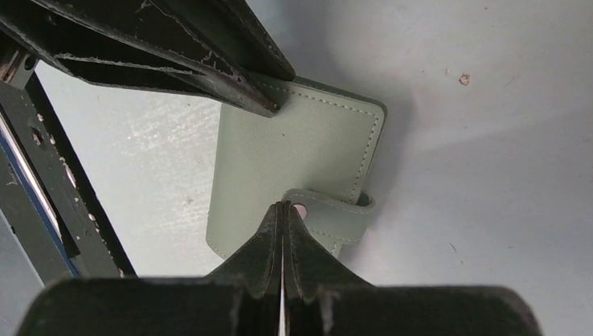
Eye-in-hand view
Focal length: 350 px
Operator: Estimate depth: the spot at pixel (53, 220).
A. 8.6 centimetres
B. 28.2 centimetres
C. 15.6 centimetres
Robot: B
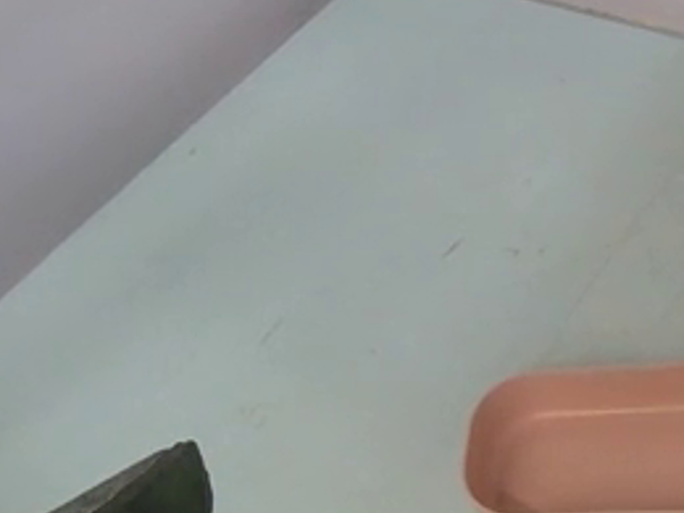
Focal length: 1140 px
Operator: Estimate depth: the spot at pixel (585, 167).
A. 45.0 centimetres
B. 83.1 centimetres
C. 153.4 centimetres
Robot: B
